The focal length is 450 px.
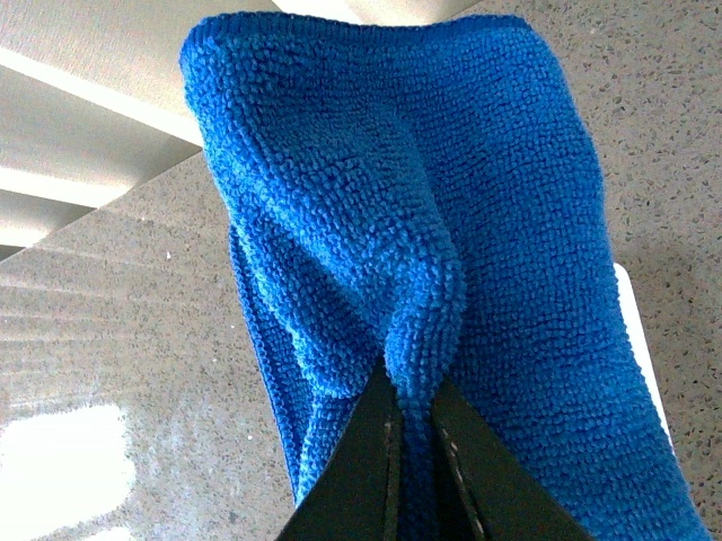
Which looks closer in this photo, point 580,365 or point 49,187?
point 580,365

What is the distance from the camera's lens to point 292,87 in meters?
0.089

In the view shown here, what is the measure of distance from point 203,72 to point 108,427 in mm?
414

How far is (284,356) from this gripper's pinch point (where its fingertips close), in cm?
3.9

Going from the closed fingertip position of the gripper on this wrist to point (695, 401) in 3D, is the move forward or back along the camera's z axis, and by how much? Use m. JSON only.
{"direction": "forward", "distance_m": 0.090}

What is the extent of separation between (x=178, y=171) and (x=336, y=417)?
0.359 meters

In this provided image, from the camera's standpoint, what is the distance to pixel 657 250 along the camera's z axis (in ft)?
0.672

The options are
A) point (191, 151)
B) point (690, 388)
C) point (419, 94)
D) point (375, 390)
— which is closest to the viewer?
point (375, 390)

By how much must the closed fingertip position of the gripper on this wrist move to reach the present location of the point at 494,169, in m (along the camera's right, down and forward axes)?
(0.024, -0.048, 0.010)

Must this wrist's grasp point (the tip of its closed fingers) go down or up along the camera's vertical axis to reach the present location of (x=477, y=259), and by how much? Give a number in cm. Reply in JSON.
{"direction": "up", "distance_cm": 2.5}

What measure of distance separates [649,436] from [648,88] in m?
0.191

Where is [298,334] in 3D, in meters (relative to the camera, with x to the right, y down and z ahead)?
(-0.013, 0.012, 0.092)

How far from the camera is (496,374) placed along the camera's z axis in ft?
0.327

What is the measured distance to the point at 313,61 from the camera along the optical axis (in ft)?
0.304

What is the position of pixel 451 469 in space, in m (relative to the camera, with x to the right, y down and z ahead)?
(0.014, 0.030, 0.070)

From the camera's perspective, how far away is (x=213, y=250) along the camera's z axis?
0.357 m

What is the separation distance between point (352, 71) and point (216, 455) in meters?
0.306

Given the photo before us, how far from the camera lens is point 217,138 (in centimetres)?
8.5

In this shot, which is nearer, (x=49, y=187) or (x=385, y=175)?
(x=385, y=175)

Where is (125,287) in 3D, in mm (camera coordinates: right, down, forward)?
(-217, 10, 414)

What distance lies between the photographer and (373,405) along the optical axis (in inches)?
3.04

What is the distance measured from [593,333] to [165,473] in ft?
1.181

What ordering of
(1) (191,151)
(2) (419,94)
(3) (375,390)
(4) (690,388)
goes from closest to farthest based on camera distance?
(3) (375,390) < (2) (419,94) < (4) (690,388) < (1) (191,151)

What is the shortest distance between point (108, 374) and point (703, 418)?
1.443ft

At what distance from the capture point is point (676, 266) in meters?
0.200

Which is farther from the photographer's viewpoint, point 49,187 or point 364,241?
point 49,187

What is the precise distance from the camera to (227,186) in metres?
0.091
